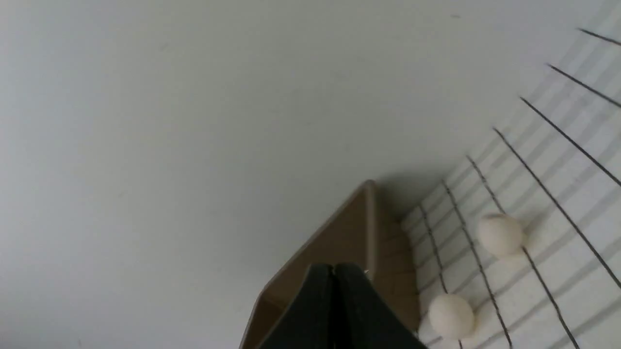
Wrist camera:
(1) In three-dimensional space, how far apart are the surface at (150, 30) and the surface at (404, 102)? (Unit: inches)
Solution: about 12.0 inches
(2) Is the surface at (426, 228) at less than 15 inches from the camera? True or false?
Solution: false
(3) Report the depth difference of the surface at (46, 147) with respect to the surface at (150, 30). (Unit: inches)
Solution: about 3.1 inches
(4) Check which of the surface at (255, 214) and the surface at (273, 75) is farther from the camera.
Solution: the surface at (255, 214)
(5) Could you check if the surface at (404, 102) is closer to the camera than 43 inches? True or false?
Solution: true
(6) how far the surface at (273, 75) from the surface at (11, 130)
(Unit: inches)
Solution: about 13.5 inches
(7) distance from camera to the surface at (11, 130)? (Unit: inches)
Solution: about 22.0 inches
